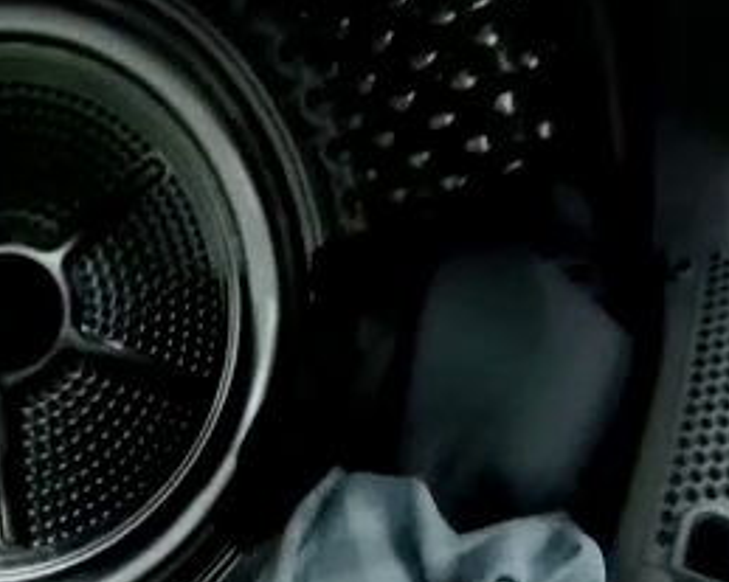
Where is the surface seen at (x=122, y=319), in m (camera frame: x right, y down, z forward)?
(-0.216, 0.016, 0.384)

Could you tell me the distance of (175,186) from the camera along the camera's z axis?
0.42m

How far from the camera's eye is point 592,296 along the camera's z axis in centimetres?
16.0

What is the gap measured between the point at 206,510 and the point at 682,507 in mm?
418

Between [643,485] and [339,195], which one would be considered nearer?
[643,485]

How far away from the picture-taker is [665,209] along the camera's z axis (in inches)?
6.44

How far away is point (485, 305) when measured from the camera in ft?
0.52

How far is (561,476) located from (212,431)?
1.224ft

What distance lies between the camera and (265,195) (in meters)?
0.45

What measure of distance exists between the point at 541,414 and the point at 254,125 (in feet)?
1.32

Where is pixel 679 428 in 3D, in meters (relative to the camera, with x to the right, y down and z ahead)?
(0.105, 0.042, 0.112)

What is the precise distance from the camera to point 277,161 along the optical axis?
0.46 meters

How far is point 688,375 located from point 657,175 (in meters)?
0.10

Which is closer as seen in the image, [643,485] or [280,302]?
[643,485]

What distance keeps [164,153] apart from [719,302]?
446mm

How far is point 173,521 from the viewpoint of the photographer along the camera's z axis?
37.8 centimetres

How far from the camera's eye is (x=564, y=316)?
0.497 feet

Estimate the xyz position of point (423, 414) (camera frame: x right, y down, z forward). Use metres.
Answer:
(0.020, 0.044, 0.150)

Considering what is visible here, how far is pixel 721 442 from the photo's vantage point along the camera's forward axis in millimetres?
103

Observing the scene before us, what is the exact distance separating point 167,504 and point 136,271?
0.22m
